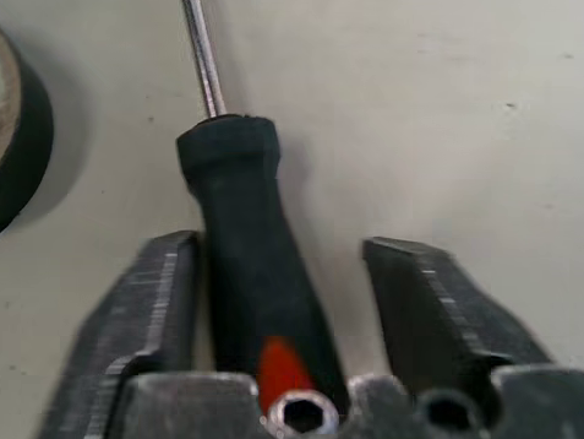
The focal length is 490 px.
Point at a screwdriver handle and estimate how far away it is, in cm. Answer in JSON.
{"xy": [271, 332], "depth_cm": 9.1}
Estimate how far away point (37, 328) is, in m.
0.11
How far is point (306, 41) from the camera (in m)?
0.12
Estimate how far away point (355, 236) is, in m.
0.11
